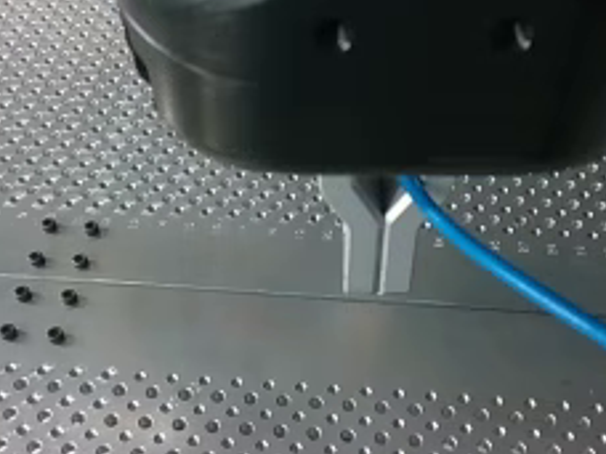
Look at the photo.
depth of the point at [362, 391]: 49.7 cm.
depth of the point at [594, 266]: 55.9 cm.
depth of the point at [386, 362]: 50.8 cm.
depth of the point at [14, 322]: 52.6 cm.
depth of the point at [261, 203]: 59.7 cm.
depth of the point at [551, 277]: 55.3 cm.
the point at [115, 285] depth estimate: 54.6 cm.
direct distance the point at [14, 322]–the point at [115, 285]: 6.7 cm.
